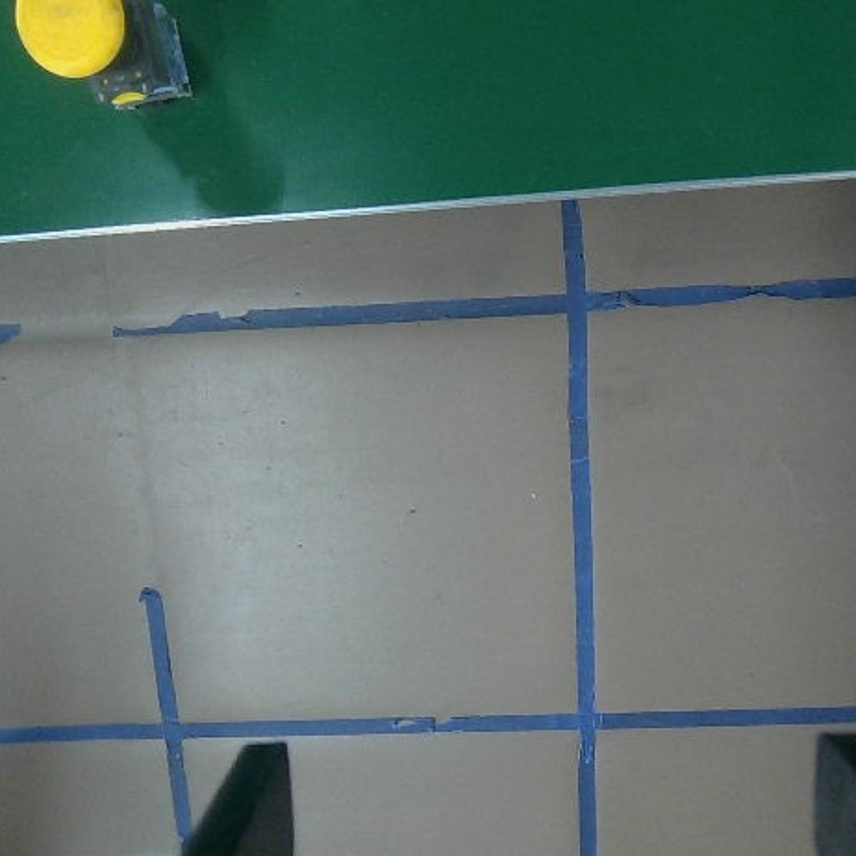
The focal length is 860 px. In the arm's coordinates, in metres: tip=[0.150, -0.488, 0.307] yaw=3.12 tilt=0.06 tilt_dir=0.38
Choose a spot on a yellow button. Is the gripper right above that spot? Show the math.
Yellow button: pixel (75, 37)
Where the gripper would land: (536, 474)
Error right in the picture ≈ -0.170 m
Error up in the picture ≈ 0.191 m
Picture right, in the arm's axes = (cos(yaw), sin(yaw)) = (cos(3.12), sin(3.12)) = (-1.000, 0.022)
Picture up, in the arm's axes = (-sin(yaw), cos(yaw)) = (-0.022, -1.000)
Move = error right × picture right + error up × picture up = -0.170 × (-1.000, 0.022) + 0.191 × (-0.022, -1.000) = (0.166, -0.195) m
Goal = tip + move = (0.150, -0.488) + (0.166, -0.195) = (0.316, -0.683) m
Distance to move = √(0.166² + (-0.195)²) = 0.256 m
Lined up (within 0.02 m)? 0.256 ≥ 0.02, so no
